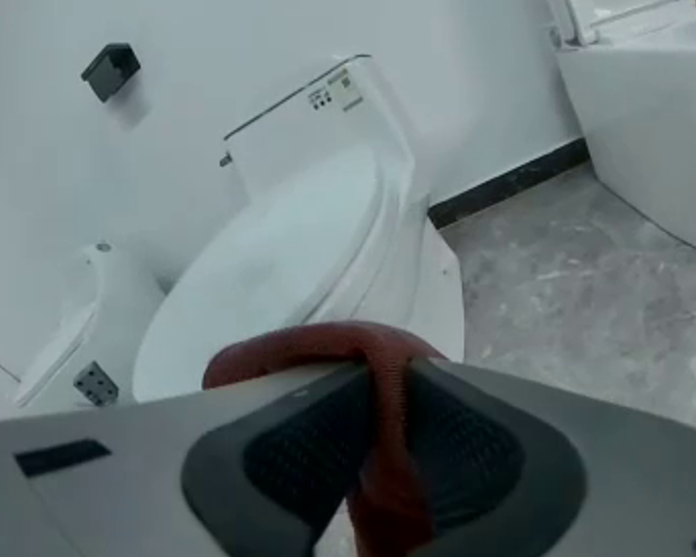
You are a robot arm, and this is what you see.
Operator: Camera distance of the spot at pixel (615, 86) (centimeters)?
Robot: 40.0 cm.
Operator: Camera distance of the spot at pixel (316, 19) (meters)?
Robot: 0.683 m.
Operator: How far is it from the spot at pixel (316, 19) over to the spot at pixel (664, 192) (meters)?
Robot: 1.013 m.
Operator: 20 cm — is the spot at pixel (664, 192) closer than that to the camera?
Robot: No.
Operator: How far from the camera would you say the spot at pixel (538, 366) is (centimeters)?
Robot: 51.4 cm.
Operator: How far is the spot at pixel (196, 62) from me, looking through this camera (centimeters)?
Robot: 78.9 cm.
